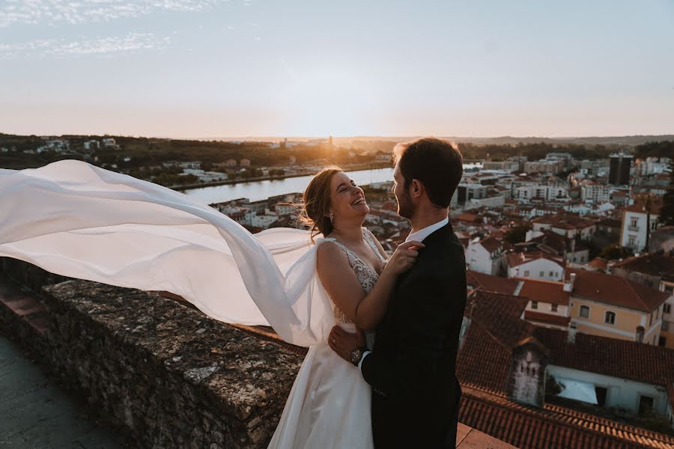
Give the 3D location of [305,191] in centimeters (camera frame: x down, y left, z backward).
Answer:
(-14, 13, -196)

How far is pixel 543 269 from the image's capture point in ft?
102

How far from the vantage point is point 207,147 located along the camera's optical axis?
65875mm

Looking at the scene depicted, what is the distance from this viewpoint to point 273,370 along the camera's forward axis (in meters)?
1.94

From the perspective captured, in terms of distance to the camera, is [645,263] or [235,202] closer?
[645,263]

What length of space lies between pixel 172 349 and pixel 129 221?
603mm

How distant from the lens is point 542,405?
13.0 meters

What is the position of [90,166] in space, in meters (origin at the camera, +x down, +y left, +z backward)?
(-0.24, 1.03, -1.96)

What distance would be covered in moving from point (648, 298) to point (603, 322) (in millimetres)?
2443

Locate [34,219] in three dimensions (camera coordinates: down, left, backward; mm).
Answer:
(-17, 1081, -1680)

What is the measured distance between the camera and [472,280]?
24.8 meters

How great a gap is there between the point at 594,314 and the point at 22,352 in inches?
1031

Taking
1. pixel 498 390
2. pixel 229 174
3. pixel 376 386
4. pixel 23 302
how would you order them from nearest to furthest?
pixel 376 386 → pixel 23 302 → pixel 498 390 → pixel 229 174

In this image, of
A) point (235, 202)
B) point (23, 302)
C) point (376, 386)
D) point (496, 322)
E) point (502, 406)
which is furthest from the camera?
point (235, 202)

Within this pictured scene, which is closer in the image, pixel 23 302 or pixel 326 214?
pixel 326 214

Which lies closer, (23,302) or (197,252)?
(197,252)

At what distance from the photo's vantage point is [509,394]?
43.1ft

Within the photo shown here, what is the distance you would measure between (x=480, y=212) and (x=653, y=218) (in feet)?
62.8

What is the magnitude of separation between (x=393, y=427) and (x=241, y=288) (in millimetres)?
871

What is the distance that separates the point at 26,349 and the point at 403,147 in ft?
9.09

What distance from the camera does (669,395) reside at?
15.5 metres

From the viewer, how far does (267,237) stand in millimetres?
2285

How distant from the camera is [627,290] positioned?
2372cm
